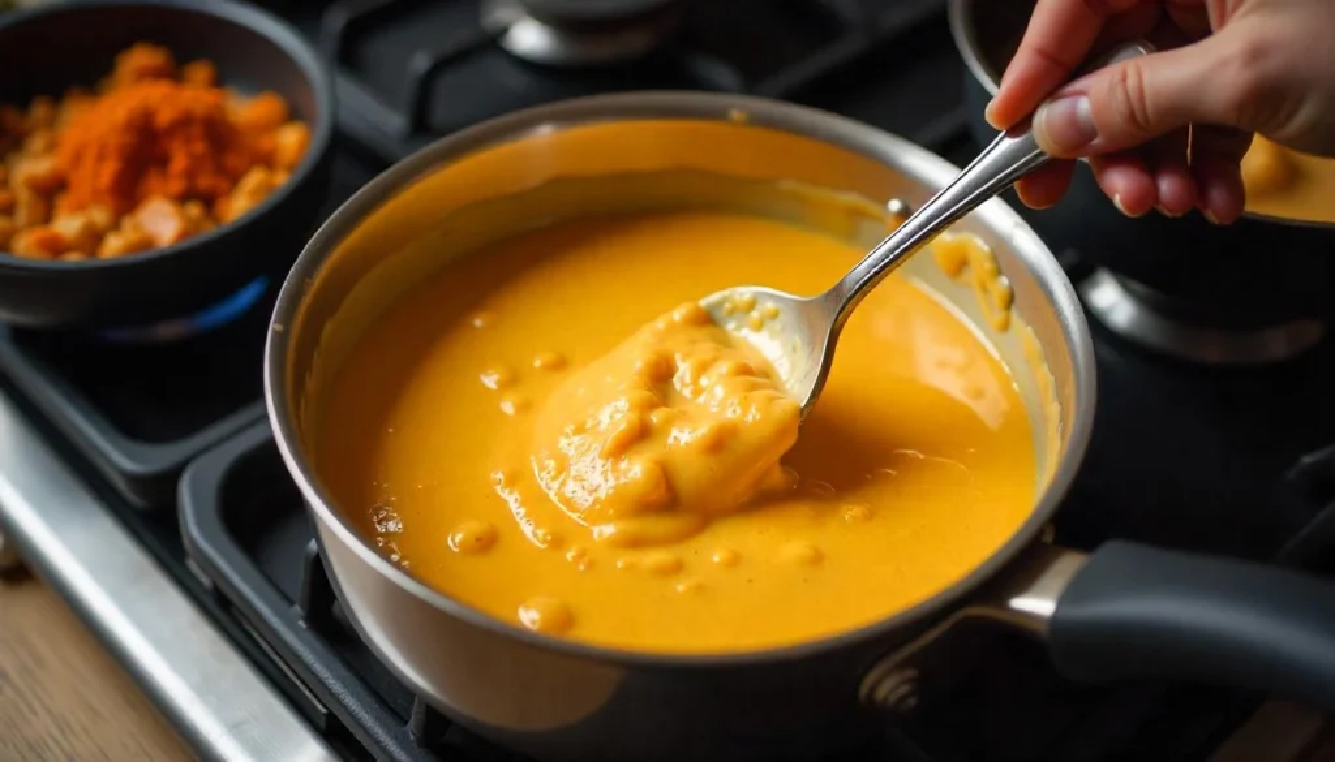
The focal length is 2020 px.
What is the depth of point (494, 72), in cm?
65.4
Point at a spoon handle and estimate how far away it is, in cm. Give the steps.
Position in the image: (953, 201)
Opposite edges: (833, 305), (1146, 43)
Size in the image = √((1146 - 833)² + (305 - 43)²) = 408 px
Real size ≈ 9.6 cm
Distance = focal length · real size / size in the image = 2020 · 9.6 / 408 = 47.5 cm
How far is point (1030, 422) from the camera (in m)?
0.514
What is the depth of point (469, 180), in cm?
53.1
